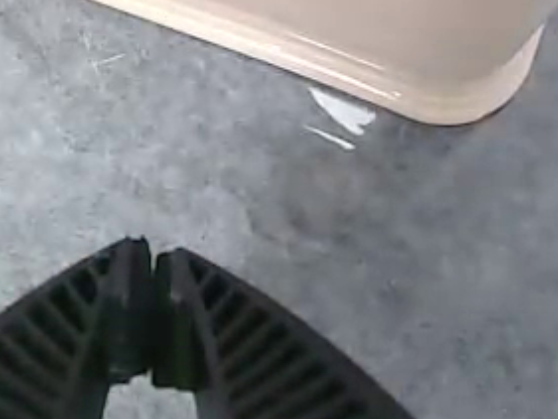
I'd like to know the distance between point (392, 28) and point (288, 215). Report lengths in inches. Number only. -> 2.0
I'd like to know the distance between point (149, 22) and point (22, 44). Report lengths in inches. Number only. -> 1.2
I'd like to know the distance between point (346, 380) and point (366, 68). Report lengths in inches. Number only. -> 3.8
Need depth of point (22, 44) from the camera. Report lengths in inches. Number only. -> 7.9
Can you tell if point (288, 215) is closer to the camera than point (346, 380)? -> no
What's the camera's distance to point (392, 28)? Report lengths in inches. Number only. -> 6.3
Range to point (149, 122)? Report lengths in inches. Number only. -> 7.7
